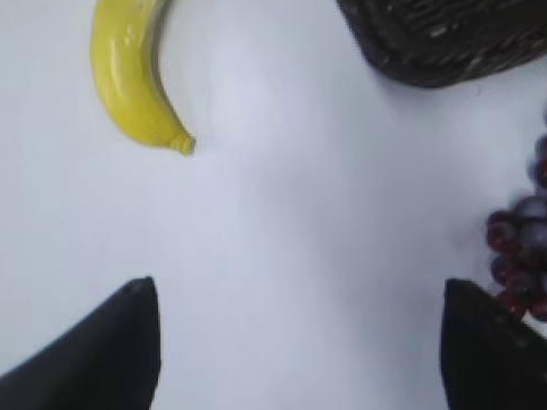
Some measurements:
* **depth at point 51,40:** 0.341 m
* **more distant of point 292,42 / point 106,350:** point 292,42
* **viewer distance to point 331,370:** 0.353 m
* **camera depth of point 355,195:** 0.337 m
